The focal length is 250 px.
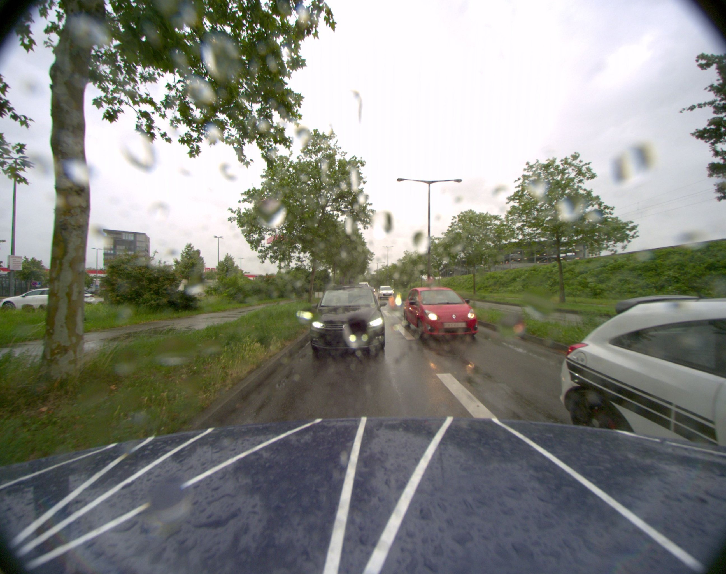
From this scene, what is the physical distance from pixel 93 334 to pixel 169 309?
231 inches

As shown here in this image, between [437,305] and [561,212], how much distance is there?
17959 millimetres

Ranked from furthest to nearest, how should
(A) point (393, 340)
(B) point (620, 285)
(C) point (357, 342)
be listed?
(B) point (620, 285)
(A) point (393, 340)
(C) point (357, 342)

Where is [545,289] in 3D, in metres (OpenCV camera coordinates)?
(25.63, -0.08, 36.09)

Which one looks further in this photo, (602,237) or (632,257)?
(632,257)

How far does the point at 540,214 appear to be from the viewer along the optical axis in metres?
18.3

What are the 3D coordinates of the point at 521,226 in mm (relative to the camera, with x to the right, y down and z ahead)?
(13067, -5239, 21203)

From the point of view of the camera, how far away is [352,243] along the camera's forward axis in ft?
105

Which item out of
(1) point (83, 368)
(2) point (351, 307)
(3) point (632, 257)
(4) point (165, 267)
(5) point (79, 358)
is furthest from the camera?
(3) point (632, 257)

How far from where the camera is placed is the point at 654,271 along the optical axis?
25638 mm

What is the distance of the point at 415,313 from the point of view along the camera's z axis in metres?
8.04

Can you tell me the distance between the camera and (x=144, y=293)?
44.1ft

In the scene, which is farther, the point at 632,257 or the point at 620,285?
the point at 632,257

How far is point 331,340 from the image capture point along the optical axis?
5.47 m

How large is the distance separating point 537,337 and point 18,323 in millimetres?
17607

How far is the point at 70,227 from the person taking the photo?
10.2ft

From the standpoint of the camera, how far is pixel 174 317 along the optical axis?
1330cm

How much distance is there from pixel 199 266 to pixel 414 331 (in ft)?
90.2

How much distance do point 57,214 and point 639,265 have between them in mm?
40432

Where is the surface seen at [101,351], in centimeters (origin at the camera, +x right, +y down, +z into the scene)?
(-397, 93, 385)

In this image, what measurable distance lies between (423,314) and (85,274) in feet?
252

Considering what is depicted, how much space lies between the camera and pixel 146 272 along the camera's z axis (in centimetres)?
1376

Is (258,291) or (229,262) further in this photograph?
(229,262)
